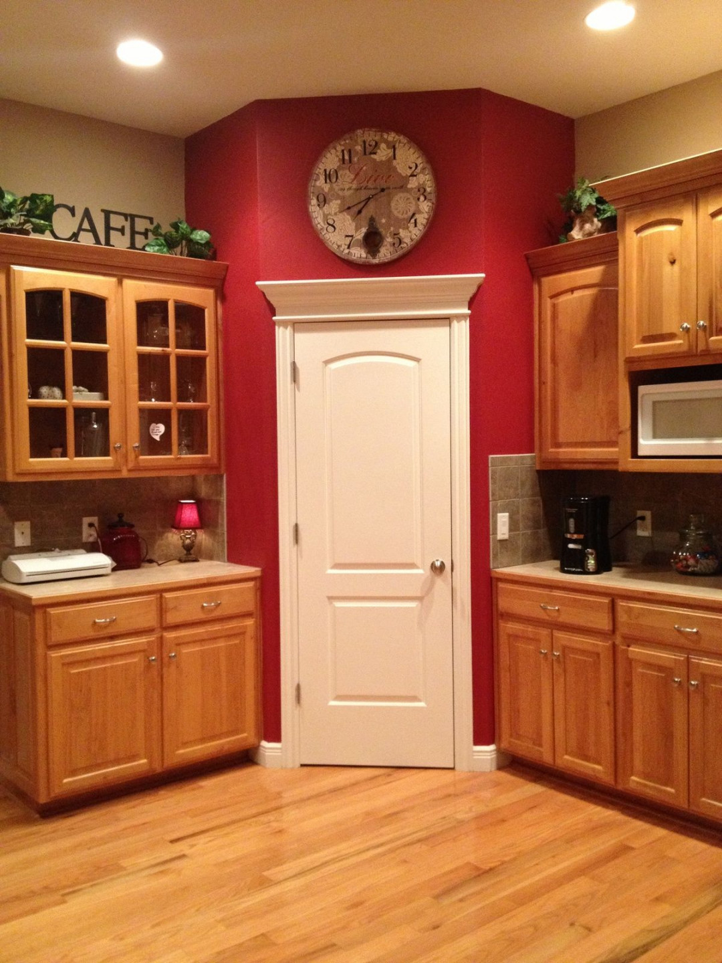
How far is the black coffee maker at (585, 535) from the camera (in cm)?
353.1
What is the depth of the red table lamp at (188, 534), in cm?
402.7
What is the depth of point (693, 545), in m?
3.361
